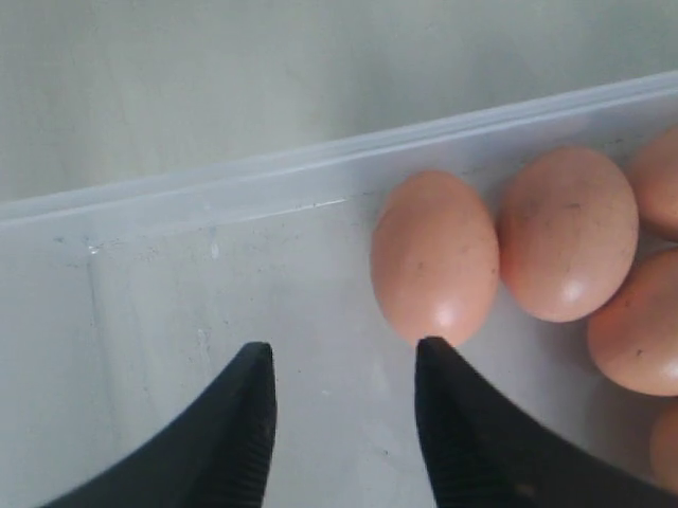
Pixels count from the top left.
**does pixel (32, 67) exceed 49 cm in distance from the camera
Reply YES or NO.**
NO

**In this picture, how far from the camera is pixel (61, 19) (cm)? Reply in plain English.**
Depth: 21.0 cm.

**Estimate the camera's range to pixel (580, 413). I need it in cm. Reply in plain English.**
Looks like 19.4 cm.

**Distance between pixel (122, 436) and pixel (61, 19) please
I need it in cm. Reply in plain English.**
16.3 cm

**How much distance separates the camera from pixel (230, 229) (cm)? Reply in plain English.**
Looks like 20.1 cm.

